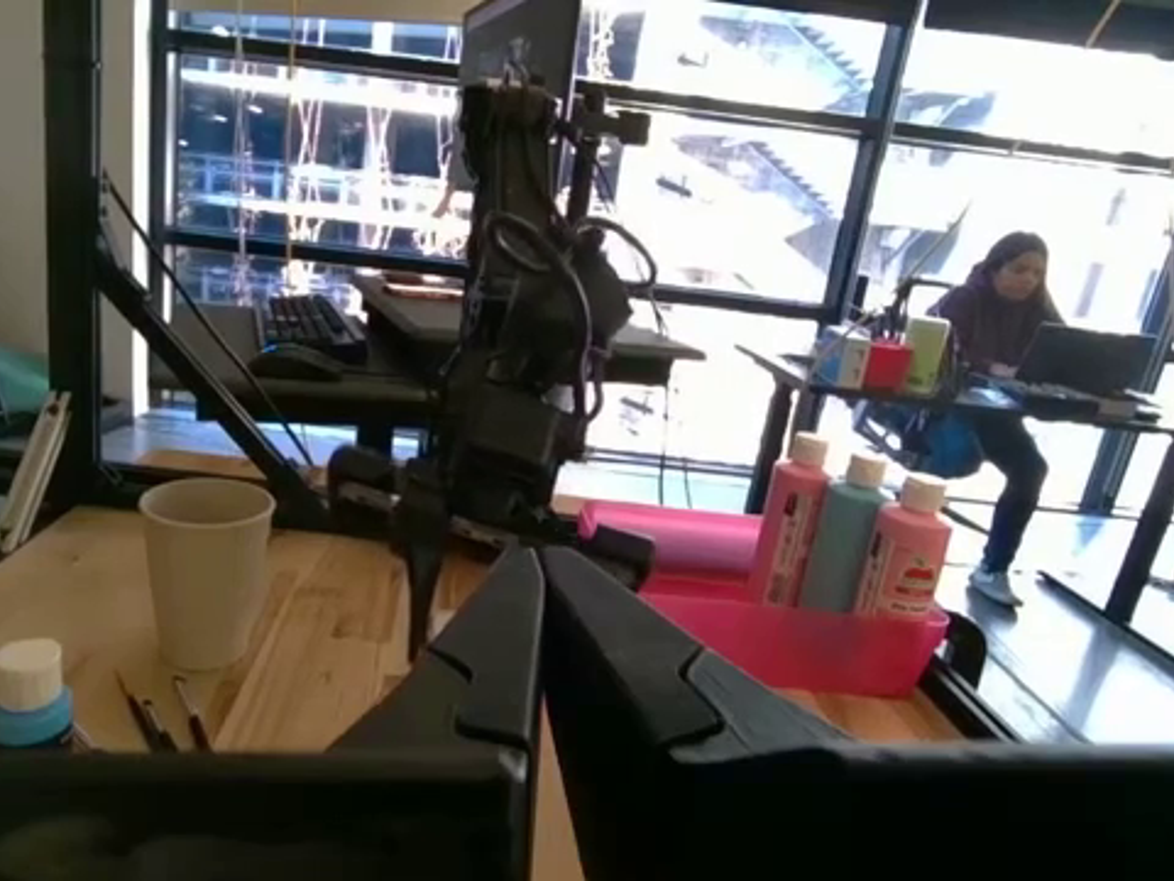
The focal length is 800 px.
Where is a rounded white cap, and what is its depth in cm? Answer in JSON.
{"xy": [28, 661], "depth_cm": 33.9}
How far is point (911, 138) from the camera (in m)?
3.373
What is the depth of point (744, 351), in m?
2.634
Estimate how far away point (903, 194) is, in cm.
343.3
